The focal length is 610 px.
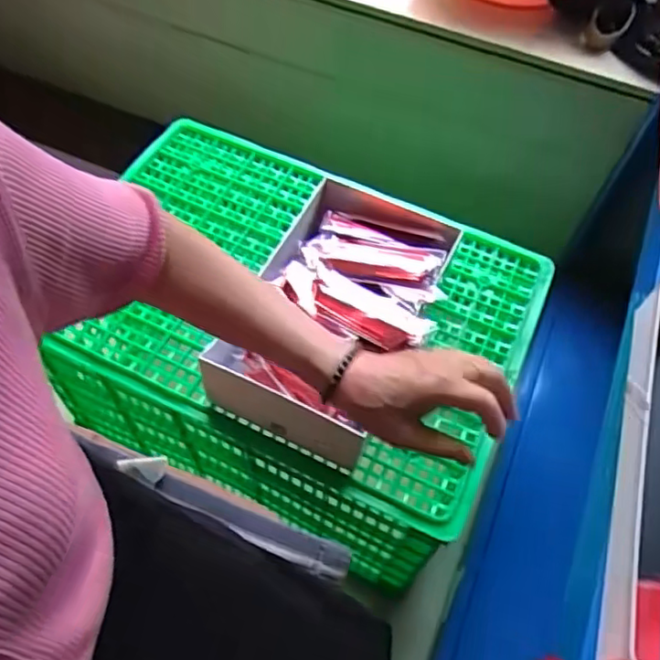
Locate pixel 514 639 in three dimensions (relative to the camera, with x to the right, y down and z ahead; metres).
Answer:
(0.271, 0.455, 0.891)

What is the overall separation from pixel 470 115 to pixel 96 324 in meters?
0.95

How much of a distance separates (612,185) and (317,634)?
0.87m

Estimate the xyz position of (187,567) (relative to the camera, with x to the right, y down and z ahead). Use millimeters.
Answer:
(-120, 200, 511)

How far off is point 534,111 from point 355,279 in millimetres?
709

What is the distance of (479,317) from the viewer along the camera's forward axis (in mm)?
847

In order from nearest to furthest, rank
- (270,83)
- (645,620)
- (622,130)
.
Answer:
1. (645,620)
2. (622,130)
3. (270,83)

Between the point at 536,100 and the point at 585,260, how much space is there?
0.33 metres

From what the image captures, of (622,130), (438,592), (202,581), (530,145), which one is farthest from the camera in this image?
(530,145)

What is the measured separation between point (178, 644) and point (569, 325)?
0.89 metres

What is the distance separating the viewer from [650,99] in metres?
1.01

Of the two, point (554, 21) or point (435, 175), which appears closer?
point (554, 21)

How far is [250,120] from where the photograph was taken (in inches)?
62.29

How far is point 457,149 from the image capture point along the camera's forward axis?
1457 millimetres

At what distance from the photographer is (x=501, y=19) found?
1.12 m

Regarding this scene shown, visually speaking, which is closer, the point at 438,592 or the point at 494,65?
the point at 438,592

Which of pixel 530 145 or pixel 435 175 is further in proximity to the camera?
pixel 435 175

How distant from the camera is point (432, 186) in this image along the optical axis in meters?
1.61

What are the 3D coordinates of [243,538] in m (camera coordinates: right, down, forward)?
(-0.083, 0.200, 0.578)

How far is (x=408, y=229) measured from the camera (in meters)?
0.78

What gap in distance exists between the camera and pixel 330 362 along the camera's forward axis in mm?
444

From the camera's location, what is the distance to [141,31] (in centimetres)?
145.4

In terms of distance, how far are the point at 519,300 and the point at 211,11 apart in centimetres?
96.5
